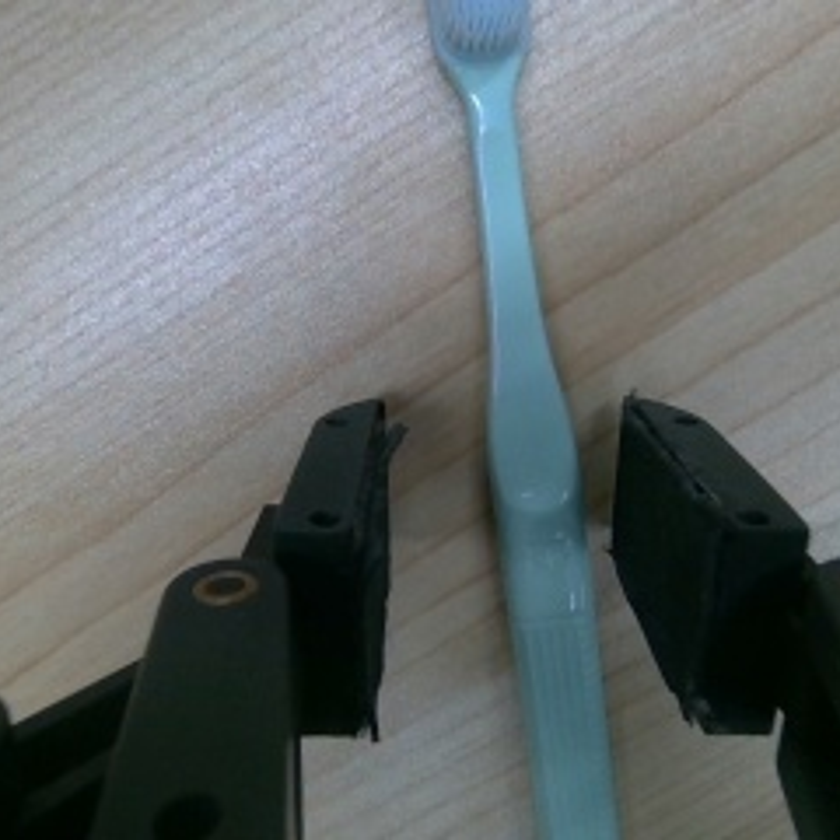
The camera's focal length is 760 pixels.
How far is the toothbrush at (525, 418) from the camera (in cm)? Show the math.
Physical size ≈ 1.2 cm
Edge pixels: (486, 423), (570, 414)
Apparent size = √((570 − 486)² + (423 − 414)²) = 84 px
Depth = focal length × physical size ÷ apparent size = 760 × 1.2 ÷ 84 = 10.9 cm
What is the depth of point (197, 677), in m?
0.058
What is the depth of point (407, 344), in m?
0.108
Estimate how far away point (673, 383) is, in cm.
10.9
